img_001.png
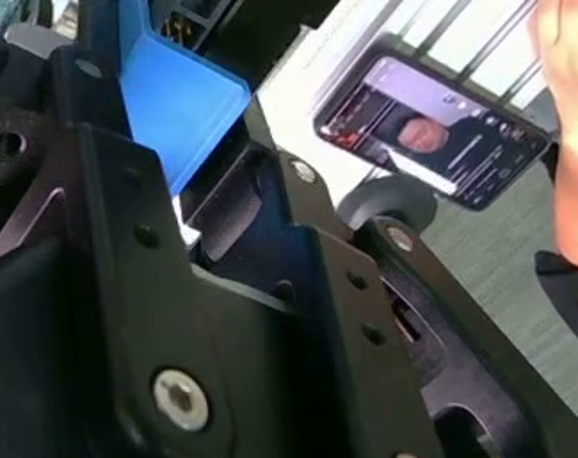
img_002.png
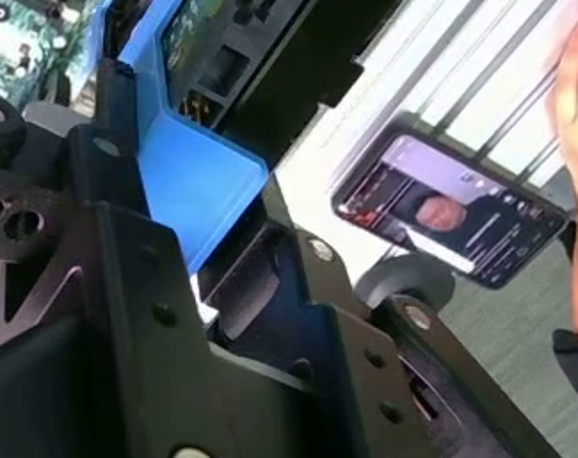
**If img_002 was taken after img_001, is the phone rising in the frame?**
no

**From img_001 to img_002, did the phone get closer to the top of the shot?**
no

